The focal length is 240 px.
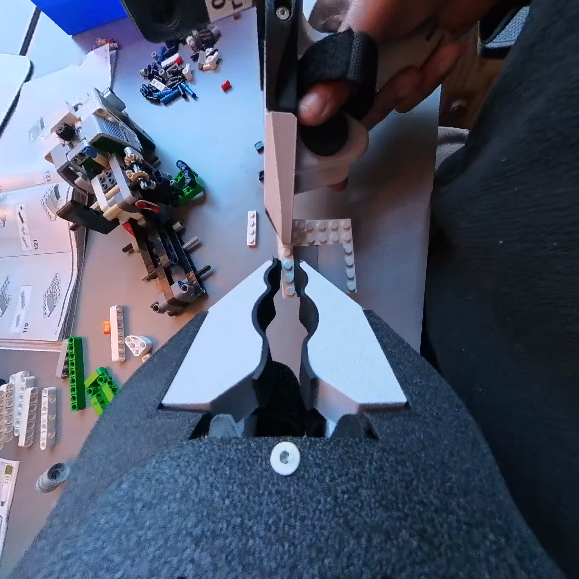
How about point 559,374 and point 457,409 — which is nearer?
point 457,409

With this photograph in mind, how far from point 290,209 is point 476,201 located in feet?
0.332

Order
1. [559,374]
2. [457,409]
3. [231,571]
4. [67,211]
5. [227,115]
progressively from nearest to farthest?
1. [231,571]
2. [457,409]
3. [559,374]
4. [67,211]
5. [227,115]

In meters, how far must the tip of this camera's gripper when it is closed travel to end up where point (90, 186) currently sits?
0.203

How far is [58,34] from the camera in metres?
0.363

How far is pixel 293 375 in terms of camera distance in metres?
0.188

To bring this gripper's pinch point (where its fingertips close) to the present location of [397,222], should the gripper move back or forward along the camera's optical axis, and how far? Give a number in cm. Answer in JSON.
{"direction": "forward", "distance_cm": 3.6}

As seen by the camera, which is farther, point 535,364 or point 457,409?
point 535,364

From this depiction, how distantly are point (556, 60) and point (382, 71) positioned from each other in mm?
75

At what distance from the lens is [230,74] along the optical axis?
10.22 inches

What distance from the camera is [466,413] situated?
6.2 cm

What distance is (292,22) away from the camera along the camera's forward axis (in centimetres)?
10.8

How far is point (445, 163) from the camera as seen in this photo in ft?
0.615

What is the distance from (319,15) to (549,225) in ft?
0.514

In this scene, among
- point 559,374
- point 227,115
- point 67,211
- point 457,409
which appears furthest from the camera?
point 227,115

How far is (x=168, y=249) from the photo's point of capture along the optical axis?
224 millimetres

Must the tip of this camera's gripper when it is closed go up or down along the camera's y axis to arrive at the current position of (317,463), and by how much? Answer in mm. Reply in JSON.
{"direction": "down", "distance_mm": 50}

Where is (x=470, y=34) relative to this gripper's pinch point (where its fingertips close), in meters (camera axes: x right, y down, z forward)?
(0.432, -0.594, 0.426)

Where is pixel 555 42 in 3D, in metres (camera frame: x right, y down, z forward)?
(0.109, -0.101, 0.100)

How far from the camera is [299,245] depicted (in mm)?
154

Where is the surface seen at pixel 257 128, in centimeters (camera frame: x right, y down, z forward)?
(-3.2, -15.8, 23.8)

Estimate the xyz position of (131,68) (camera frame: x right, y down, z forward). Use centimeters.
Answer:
(-19.8, -27.6, 30.4)

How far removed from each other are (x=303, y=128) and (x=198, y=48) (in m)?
0.258

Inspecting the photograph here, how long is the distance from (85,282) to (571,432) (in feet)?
1.233

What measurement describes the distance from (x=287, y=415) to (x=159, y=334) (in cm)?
13.9

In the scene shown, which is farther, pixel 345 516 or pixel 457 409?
pixel 457 409

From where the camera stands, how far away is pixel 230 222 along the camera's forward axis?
0.748 feet
